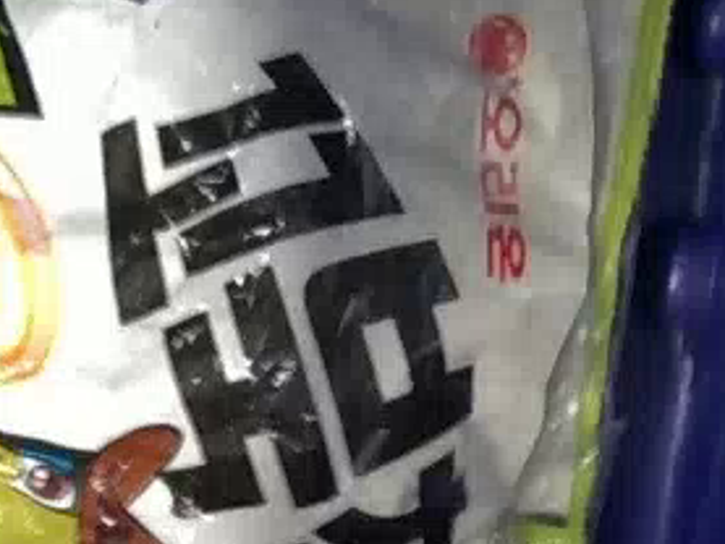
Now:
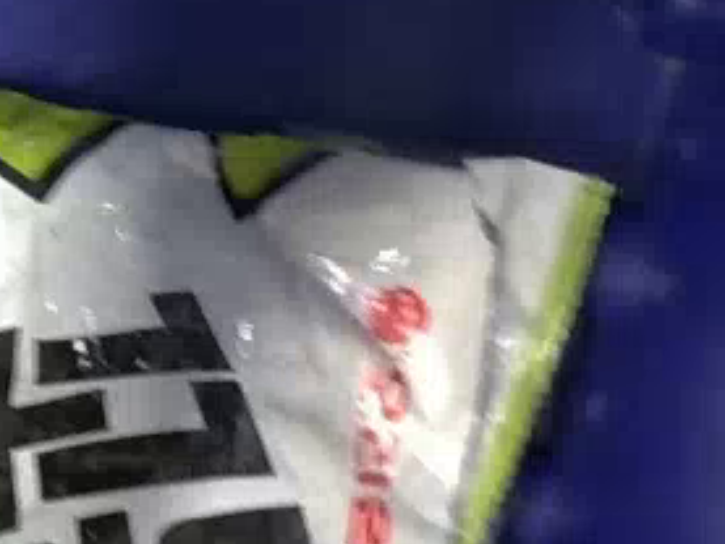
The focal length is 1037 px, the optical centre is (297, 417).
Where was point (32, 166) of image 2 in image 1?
out of view
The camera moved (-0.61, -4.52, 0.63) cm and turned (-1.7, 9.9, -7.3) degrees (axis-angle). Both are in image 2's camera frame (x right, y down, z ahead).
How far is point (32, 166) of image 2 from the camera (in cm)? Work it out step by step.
Match in image 1: out of view, so can't triangulate
Depth by eye ≈ 15.9 cm
